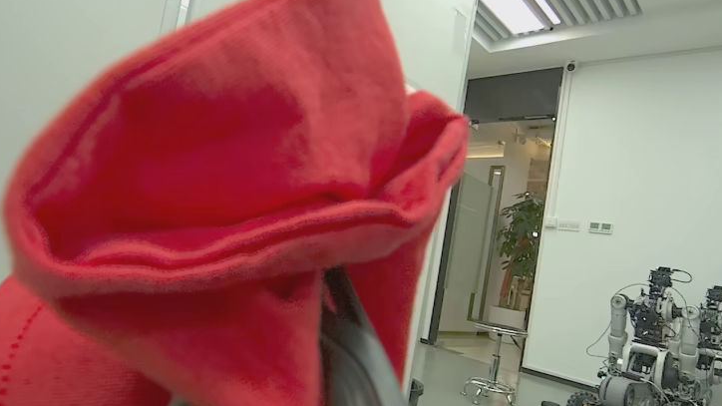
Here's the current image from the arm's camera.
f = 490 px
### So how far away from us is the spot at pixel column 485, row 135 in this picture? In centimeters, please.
Roughly 489.0 centimeters.

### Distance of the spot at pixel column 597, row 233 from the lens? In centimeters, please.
Depth: 406.7 centimeters.

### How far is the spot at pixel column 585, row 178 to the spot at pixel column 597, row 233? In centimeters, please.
46.0 centimeters

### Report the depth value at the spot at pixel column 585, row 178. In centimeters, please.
Around 421.5 centimeters.

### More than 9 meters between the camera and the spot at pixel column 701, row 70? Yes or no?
No

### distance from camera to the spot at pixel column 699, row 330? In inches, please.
It's roughly 115.4 inches from the lens.

